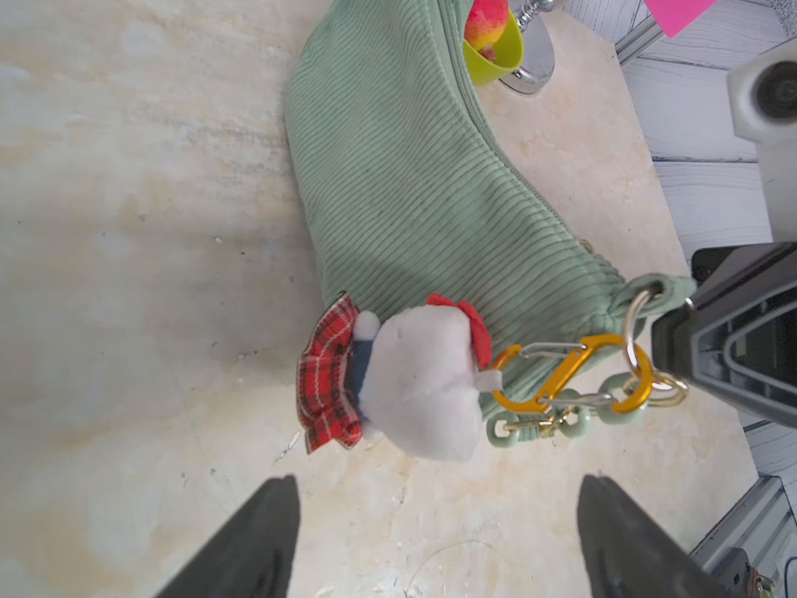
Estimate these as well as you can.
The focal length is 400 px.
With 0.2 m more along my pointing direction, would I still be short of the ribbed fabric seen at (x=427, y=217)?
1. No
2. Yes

1. No

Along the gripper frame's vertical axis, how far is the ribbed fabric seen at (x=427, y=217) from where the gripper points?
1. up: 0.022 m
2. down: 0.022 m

1. up: 0.022 m

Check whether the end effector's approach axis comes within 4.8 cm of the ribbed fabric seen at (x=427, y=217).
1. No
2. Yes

2. Yes

